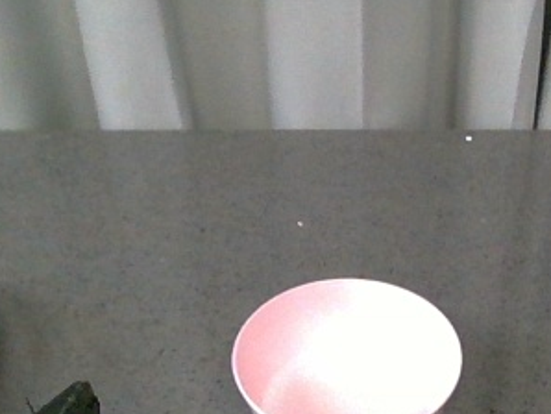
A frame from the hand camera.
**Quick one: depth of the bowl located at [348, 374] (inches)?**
About 17.0 inches.

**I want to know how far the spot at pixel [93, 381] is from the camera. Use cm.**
About 43.7 centimetres.

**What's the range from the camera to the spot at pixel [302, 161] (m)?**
About 0.664 metres.

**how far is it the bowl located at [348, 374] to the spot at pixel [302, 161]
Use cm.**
About 27.2 centimetres.

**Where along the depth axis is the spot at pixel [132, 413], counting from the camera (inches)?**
About 16.3 inches.

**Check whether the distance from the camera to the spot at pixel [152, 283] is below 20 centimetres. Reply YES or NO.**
NO.

